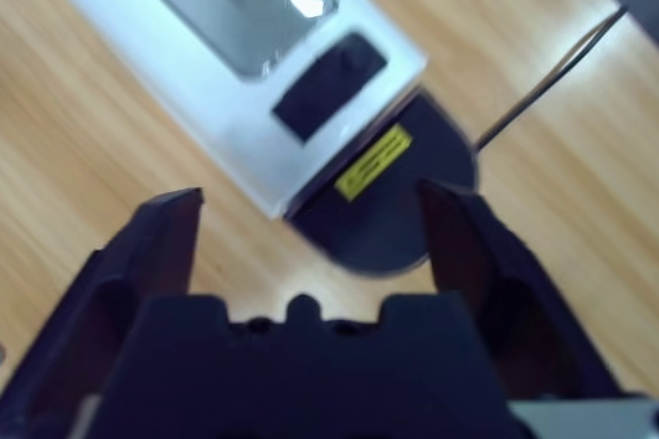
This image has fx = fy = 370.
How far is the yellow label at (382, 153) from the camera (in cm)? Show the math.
True size ≈ 4.9 cm
Edges: (341, 194), (406, 130)
Size in pixels = √((406 − 341)² + (194 − 130)²) = 91 px
Depth = focal length × true size ÷ size in pixels = 370 × 4.9 ÷ 91 = 19.9 cm
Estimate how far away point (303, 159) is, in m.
0.146
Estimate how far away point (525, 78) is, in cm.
37.3
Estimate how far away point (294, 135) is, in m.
0.143
